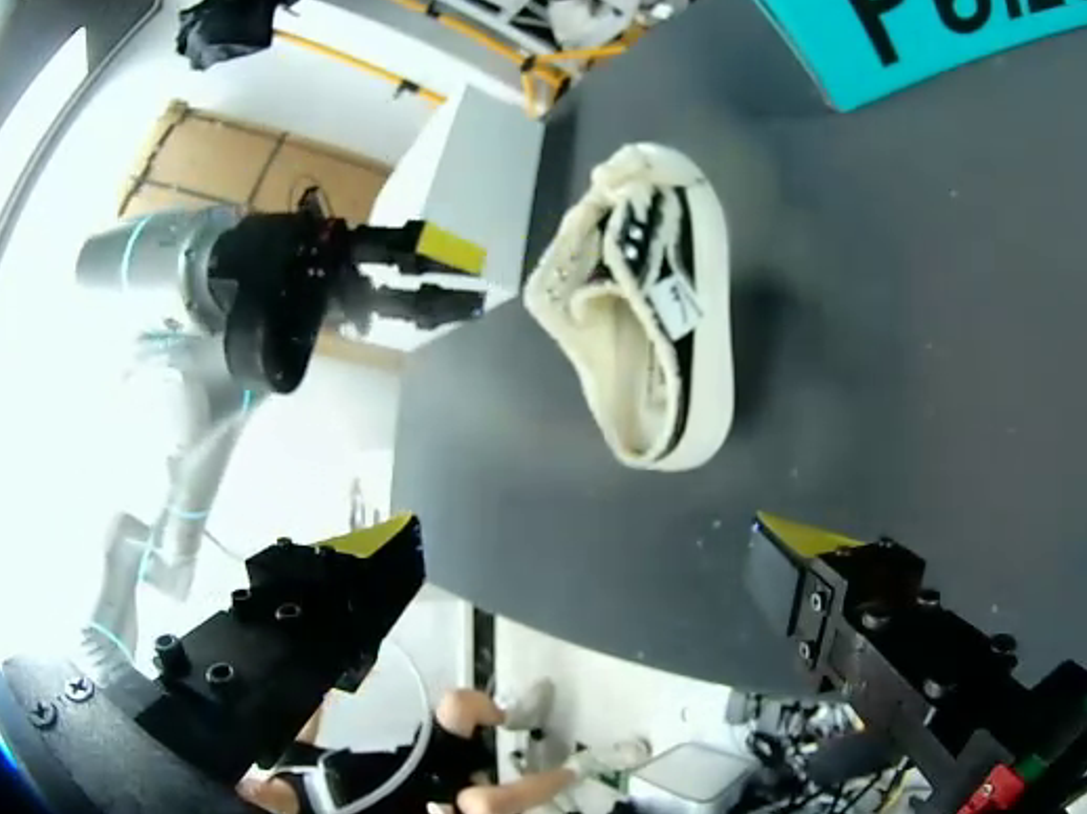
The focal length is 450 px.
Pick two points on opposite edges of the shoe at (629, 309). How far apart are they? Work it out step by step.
Actual size ≈ 12.9 cm
Edge pixels: (532, 313), (729, 305)
Apparent size = √((729 - 532)² + (313 - 305)²) = 197 px
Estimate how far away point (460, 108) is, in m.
0.495
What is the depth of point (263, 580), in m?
0.061
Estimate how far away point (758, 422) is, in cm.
25.5
